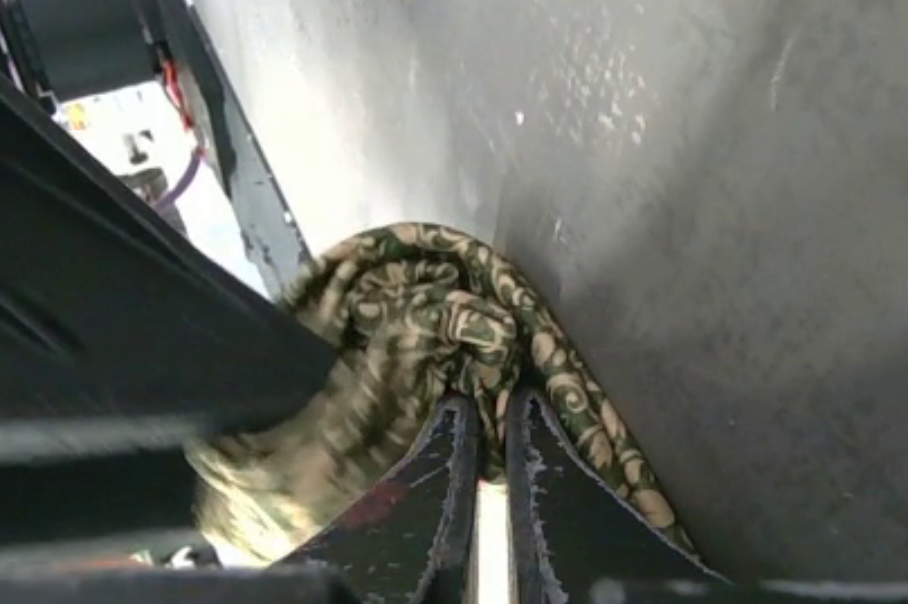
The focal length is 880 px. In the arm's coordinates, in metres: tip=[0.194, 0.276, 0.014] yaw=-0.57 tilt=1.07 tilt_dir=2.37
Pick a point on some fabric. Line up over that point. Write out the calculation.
Fabric: at (425, 313)
Where the gripper would land: (501, 400)
Error right in the image ~ -0.005 m
Error up in the image ~ 0.019 m
Image right, in the arm's axes = (cos(yaw), sin(yaw)) = (cos(-0.57), sin(-0.57)) = (0.842, -0.540)
Image up, in the arm's axes = (-sin(yaw), cos(yaw)) = (0.540, 0.842)
Move = error right * image right + error up * image up = -0.005 * (0.842, -0.540) + 0.019 * (0.540, 0.842) = (0.006, 0.019) m
New position = tip + move = (0.194, 0.276) + (0.006, 0.019) = (0.200, 0.295) m
Length of the move = sqrt(0.006**2 + 0.019**2) = 0.01992 m
Lined up to begin with (within 0.02 m)? 0.01992 < 0.02, so yes
